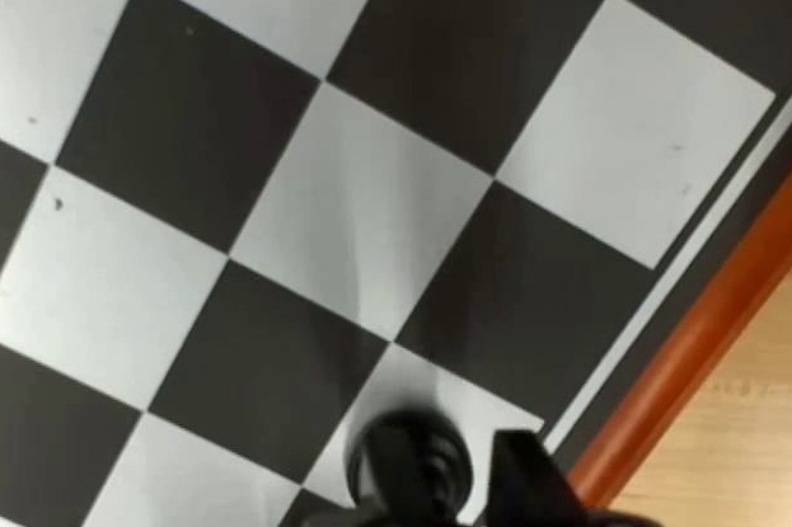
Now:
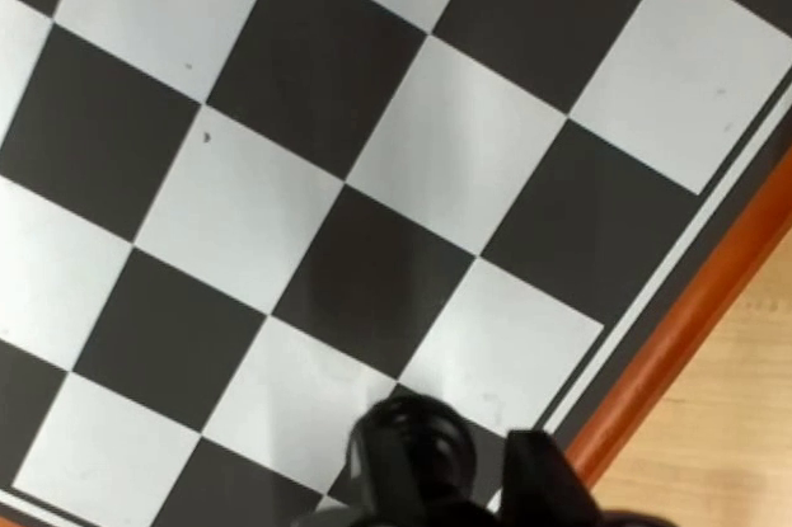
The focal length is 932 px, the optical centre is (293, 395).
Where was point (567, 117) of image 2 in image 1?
[494, 179]
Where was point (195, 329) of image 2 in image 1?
[57, 429]
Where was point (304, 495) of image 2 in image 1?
out of view
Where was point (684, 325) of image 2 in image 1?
[641, 416]
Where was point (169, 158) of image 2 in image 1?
[14, 229]
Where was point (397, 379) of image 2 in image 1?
[301, 483]
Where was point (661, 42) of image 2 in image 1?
[604, 89]
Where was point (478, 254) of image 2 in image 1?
[393, 339]
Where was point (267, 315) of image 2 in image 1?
[143, 412]
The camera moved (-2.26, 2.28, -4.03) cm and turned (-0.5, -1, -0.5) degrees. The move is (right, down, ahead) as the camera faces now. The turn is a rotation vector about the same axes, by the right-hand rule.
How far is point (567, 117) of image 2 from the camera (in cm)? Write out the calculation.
In image 1: (494, 179)
Lens distortion: small
Corrected for the turn = (494, 179) rotated by (0.5, 1, 0.5) degrees = (513, 171)
Shift in x = 513 - 567 = -54 px
Pixels from centre = 513 - 293 = 220 px
Depth = (focal length * move right - pixels from centre * move ahead) / shift = (932 * (-2.26) - 220 * (-4.03)) / (-54) = (-2106.32 - (-886.6)) / (-54) = -1219.72 / (-54) = 22.6 cm
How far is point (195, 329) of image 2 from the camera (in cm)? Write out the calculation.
In image 1: (57, 429)
Lens distortion: small
Corrected for the turn = (57, 429) rotated by (0.5, 1, 0.5) degrees = (74, 419)
Shift in x = 74 - 195 = -121 px
Pixels from centre = 74 - 293 = -219 px
Depth = (focal length * move right - pixels from centre * move ahead) / shift = (932 * (-2.26) - (-219) * (-4.03)) / (-121) = (-2106.32 - 882.57) / (-121) = -2988.89 / (-121) = 24.7 cm
